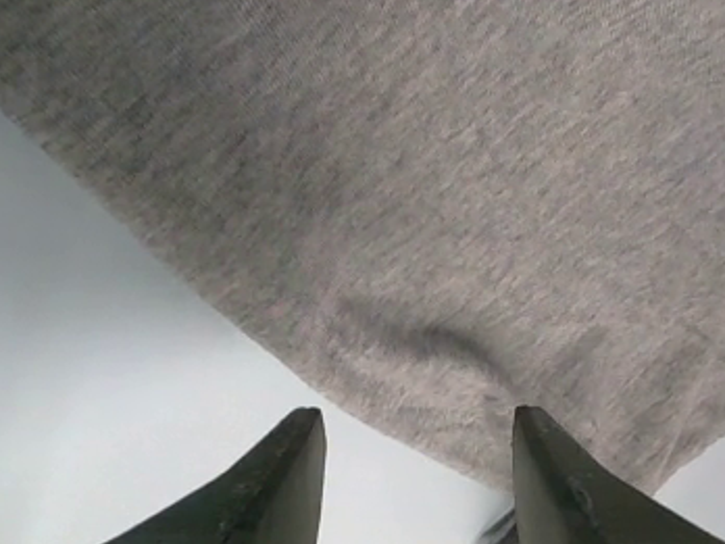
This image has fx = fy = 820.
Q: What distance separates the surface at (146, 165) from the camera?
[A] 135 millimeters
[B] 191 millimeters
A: A
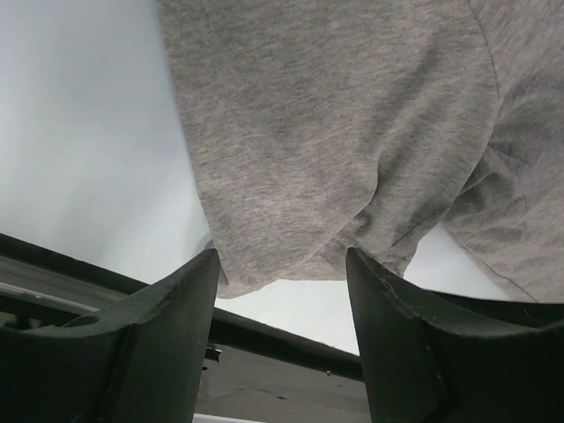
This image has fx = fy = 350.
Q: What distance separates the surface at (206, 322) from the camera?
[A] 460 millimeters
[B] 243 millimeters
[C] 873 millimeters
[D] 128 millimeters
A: D
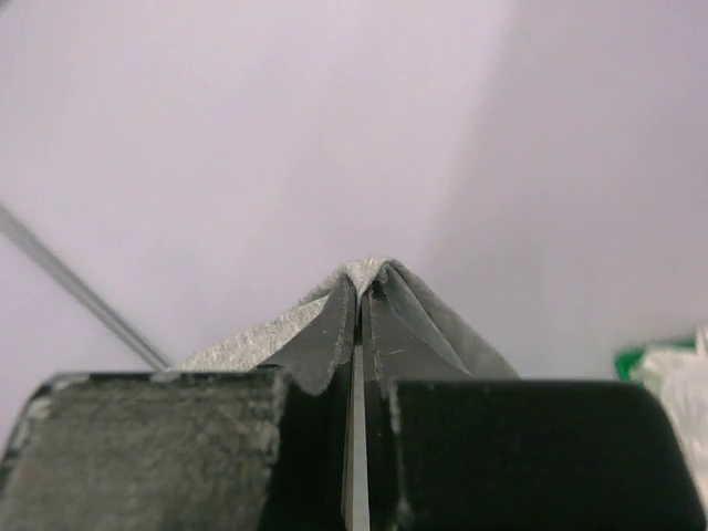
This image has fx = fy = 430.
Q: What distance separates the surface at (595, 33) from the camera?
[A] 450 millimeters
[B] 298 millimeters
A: A
